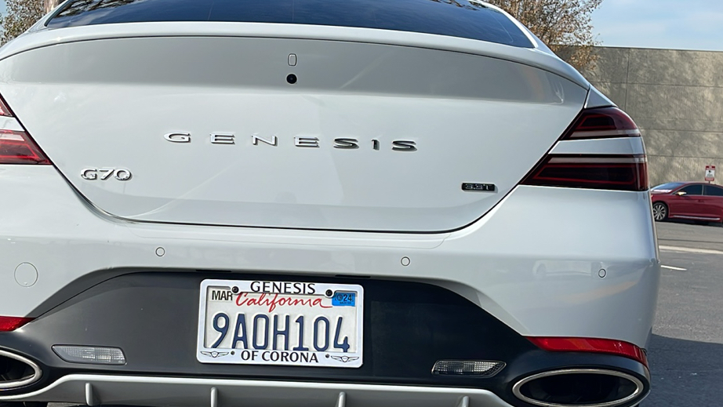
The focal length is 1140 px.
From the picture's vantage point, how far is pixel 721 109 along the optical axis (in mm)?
55573

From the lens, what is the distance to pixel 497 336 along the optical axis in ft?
10.0

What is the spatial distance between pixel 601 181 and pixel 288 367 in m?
1.02

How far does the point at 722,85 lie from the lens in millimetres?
55589

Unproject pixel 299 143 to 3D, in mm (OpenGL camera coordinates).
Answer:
(-167, 162, -3039)

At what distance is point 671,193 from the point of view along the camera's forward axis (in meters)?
38.4

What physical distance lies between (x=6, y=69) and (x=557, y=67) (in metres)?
1.55

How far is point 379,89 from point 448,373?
787mm

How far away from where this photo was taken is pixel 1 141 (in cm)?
305

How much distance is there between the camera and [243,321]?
298cm

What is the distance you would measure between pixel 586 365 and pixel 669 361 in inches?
138

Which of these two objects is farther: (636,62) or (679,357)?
(636,62)

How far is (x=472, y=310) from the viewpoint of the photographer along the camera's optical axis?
10.0 feet

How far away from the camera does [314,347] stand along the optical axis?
298 cm

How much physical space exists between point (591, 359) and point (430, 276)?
0.52 metres

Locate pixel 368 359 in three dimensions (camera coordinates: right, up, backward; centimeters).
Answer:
(2, -41, -300)

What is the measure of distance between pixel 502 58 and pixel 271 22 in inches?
26.4

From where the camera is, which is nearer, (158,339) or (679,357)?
(158,339)

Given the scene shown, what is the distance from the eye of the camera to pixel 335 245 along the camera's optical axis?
9.75 feet

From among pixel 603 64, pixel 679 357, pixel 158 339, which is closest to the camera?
pixel 158 339

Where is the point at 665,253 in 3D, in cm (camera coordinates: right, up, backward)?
(420, -70, -1588)

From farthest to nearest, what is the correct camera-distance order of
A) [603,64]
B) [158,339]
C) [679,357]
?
[603,64]
[679,357]
[158,339]

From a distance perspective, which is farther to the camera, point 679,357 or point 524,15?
point 524,15
